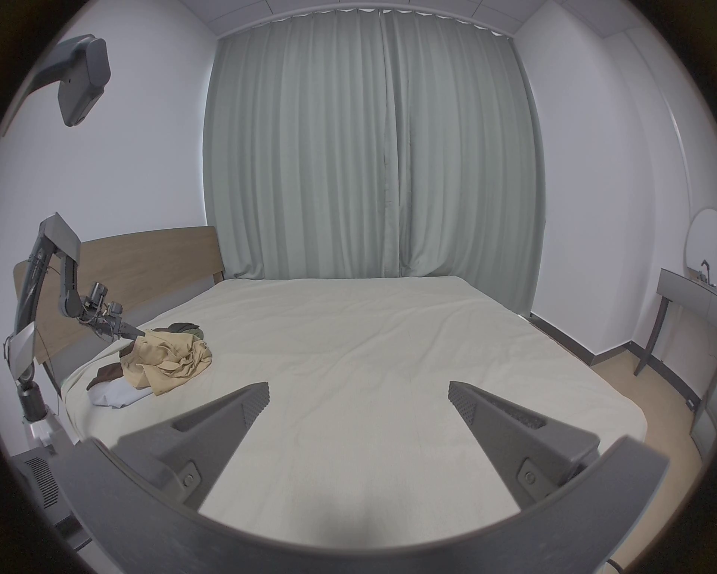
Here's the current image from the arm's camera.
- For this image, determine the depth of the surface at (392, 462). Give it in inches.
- Roughly 10.3 inches from the viewpoint.
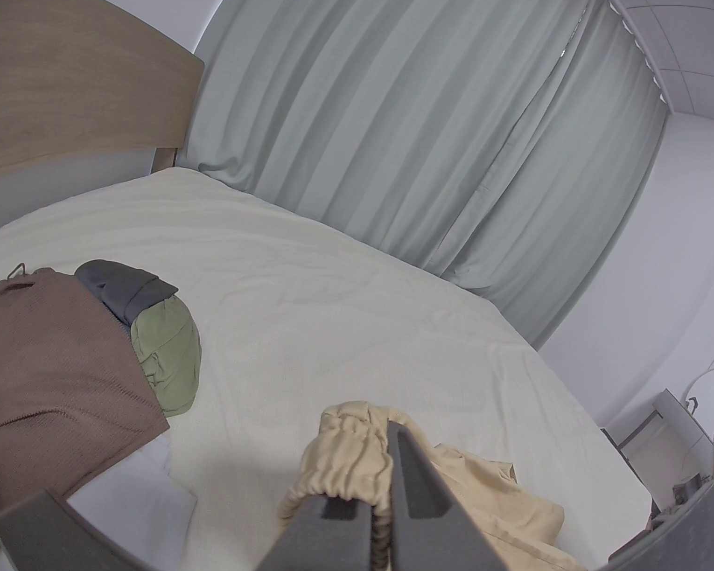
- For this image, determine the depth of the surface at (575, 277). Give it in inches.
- Roughly 56.0 inches from the viewpoint.
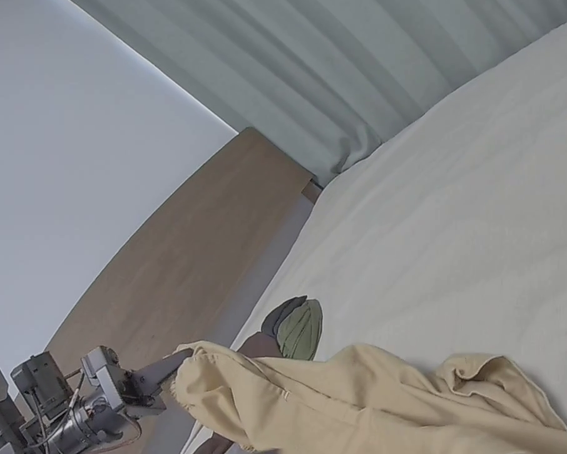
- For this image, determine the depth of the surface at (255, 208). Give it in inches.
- Roughly 54.5 inches from the viewpoint.
